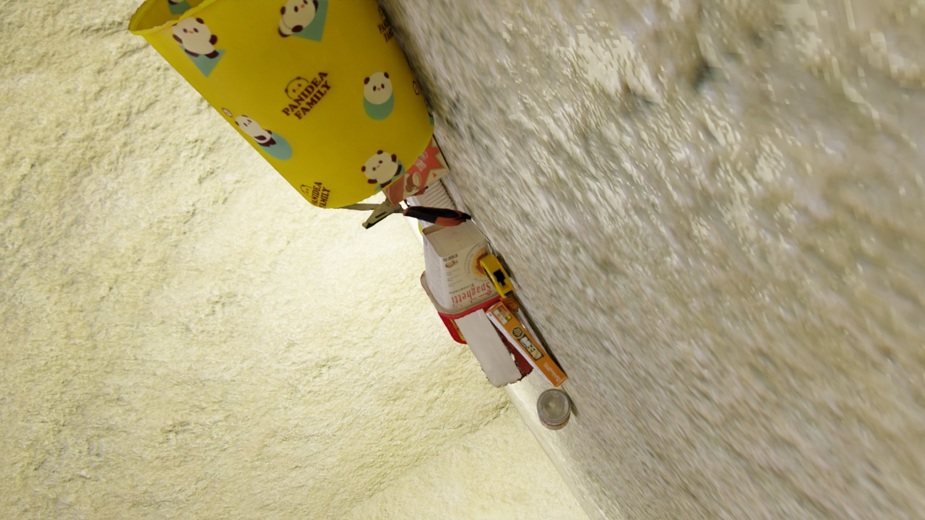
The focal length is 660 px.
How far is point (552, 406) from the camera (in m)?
1.128
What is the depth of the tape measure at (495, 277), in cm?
93.5
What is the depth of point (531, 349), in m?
1.012
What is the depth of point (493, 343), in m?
1.111
